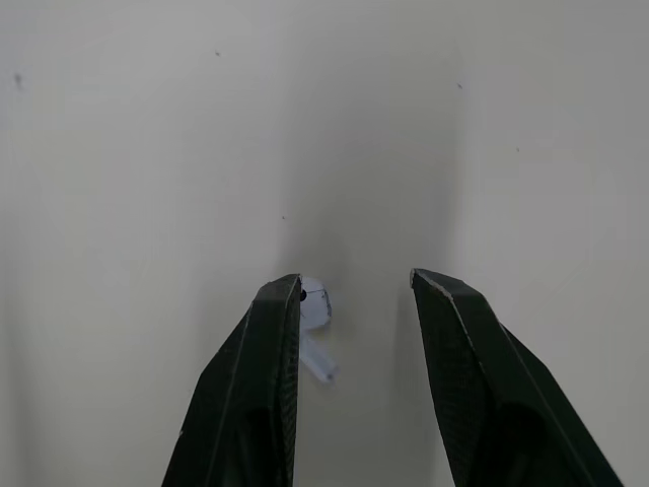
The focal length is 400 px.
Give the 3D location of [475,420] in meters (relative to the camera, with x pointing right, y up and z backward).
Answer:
(0.024, -0.029, -0.064)

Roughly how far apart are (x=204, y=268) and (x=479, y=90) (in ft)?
0.285

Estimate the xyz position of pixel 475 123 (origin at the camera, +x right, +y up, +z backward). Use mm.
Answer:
(40, 32, -104)

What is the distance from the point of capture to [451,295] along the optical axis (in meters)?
0.076

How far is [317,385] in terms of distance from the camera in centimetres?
10.8

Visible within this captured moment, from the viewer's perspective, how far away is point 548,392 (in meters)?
0.060

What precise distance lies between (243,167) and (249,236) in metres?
0.018

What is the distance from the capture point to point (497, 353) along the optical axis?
0.209ft

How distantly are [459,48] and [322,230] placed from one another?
5.9cm

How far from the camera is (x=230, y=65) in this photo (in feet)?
0.325

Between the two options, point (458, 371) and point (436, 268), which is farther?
point (436, 268)

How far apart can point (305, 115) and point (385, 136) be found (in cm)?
2.2

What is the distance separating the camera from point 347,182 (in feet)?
0.346

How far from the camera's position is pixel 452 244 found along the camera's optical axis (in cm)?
10.9

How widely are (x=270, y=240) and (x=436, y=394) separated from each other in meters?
0.055

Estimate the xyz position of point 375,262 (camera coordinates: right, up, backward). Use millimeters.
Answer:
(14, -5, -108)

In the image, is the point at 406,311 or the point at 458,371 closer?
the point at 458,371

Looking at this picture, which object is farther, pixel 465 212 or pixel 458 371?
pixel 465 212

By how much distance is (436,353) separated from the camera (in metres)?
0.080

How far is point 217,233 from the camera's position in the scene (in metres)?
0.105

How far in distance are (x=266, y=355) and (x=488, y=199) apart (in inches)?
2.96
